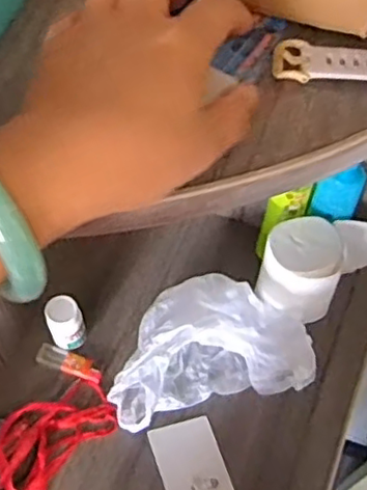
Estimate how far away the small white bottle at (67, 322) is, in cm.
72.7
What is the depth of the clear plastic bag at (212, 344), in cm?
69.3
